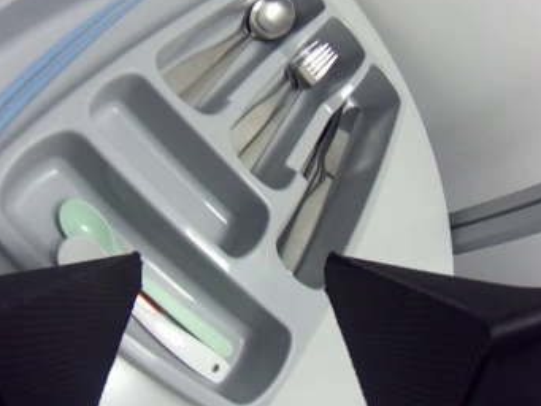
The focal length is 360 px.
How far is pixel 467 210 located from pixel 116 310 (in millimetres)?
558

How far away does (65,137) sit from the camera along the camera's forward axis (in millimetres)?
157

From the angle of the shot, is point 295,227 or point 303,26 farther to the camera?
point 303,26

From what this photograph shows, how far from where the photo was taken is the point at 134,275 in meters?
0.100

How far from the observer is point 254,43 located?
314 mm

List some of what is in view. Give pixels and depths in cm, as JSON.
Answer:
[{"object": "fork", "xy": [314, 61], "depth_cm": 34.4}, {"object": "spoon", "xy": [268, 16], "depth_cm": 31.4}]

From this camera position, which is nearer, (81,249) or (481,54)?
(81,249)

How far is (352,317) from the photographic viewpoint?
0.313 feet

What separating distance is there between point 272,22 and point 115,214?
238mm

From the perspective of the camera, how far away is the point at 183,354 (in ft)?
0.653

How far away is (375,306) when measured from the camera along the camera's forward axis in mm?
83

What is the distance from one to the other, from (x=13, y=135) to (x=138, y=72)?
83mm

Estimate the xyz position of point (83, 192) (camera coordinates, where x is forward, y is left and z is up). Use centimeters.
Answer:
(18.4, 10.5, 0.4)

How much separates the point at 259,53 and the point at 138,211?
202 mm

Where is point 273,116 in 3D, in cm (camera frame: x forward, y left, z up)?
(30.1, -0.3, 7.3)

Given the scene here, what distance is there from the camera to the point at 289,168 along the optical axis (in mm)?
251

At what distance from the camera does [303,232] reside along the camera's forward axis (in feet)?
0.897

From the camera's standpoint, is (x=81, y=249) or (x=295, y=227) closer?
(x=81, y=249)
